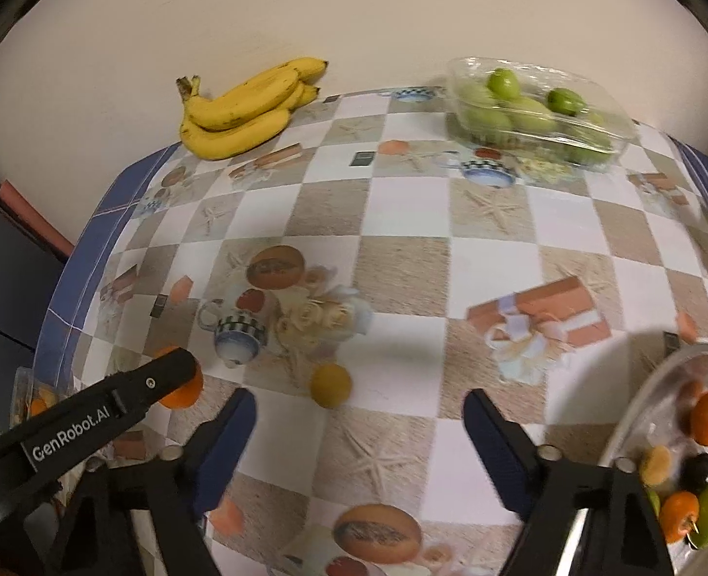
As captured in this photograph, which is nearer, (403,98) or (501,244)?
(501,244)

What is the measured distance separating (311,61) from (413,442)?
0.422 metres

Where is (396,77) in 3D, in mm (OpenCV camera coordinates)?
(55, -285, 328)

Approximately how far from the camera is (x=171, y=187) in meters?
0.361

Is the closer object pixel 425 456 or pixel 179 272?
pixel 425 456

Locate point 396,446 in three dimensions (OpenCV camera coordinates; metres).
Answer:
(0.024, 0.090, 0.153)

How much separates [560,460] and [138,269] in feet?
1.317

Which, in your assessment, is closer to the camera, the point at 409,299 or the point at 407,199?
the point at 409,299

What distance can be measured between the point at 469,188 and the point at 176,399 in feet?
0.843

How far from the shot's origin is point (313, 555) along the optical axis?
127 millimetres

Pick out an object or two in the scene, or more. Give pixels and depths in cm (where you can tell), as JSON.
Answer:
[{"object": "small yellow fruit", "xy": [330, 385], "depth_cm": 16.0}, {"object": "steel bowl", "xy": [626, 430]}]

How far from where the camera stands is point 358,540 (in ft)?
0.422

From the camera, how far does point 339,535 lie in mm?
132

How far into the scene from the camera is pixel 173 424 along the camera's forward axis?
0.191 meters

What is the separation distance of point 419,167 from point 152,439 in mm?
333

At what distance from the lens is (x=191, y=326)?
0.754 ft

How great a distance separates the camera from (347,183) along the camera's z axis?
0.841 feet

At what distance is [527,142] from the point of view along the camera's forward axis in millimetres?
224
